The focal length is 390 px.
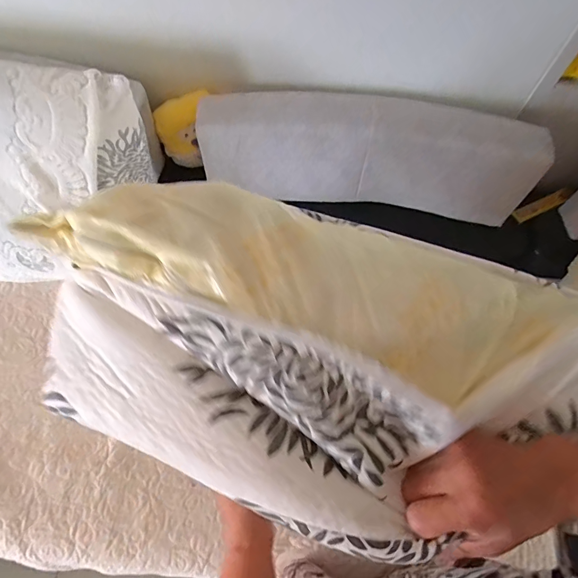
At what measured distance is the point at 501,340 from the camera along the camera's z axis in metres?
0.350

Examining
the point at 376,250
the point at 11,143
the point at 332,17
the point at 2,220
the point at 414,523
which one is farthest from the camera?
the point at 332,17

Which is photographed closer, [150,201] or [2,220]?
[150,201]

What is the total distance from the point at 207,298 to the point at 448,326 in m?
0.204

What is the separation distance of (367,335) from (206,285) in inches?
5.19

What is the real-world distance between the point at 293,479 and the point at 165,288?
0.564 feet

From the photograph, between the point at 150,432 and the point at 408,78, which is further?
the point at 408,78

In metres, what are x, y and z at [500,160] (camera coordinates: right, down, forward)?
(0.435, -0.264, 0.806)

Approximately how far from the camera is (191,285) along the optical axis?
0.984 feet

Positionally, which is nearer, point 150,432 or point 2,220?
point 150,432

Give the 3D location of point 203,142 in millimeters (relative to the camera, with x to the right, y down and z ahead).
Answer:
(-179, -308, 826)

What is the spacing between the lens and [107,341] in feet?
1.022

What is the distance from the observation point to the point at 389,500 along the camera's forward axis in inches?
11.72

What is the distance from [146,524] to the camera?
2.495 ft

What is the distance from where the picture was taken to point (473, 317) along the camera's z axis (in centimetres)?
34.8

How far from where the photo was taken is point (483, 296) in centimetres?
36.9

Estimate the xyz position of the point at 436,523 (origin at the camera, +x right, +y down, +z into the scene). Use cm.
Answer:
(10.4, 16.6, 27.7)

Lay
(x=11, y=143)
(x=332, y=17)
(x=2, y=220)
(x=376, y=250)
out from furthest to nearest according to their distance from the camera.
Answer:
(x=332, y=17)
(x=2, y=220)
(x=11, y=143)
(x=376, y=250)

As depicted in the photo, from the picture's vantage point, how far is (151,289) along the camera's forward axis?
0.308 meters

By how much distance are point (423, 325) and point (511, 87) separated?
0.865 meters

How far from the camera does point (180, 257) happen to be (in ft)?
0.992

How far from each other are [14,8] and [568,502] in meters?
1.115

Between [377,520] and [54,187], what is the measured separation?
2.541 ft
